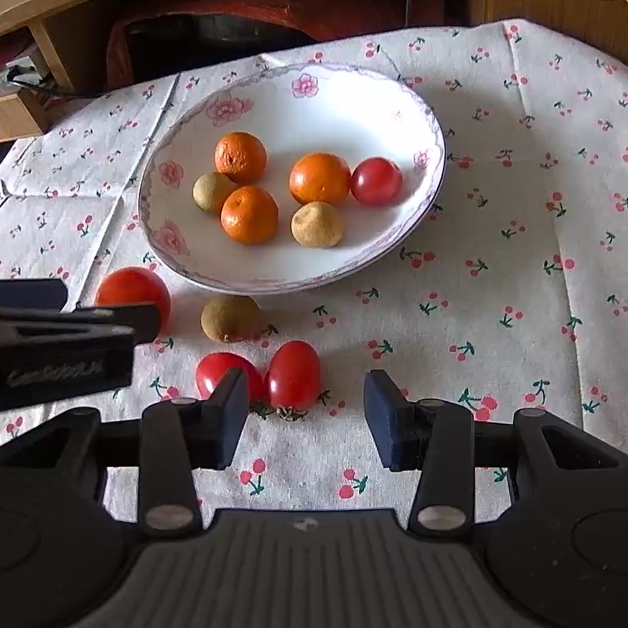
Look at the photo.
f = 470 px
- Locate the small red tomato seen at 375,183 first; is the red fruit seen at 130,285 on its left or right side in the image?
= left
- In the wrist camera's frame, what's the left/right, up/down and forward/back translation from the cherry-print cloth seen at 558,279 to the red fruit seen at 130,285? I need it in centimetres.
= left by 22.8, down by 0.3, forward by 1.1
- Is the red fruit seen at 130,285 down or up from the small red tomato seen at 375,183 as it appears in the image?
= down
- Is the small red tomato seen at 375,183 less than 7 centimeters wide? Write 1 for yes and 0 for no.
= 1
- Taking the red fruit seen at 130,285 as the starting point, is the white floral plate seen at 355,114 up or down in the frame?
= up
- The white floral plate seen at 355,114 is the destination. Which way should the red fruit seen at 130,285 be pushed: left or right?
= right
